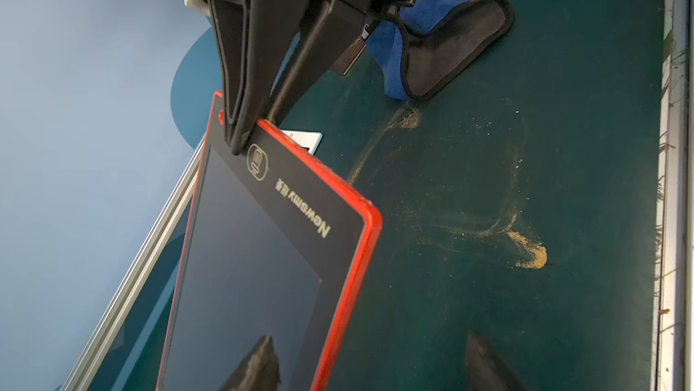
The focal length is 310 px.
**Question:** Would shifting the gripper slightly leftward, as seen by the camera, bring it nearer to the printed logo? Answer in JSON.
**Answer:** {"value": "yes"}

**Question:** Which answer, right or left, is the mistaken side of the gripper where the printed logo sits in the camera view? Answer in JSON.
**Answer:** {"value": "right"}

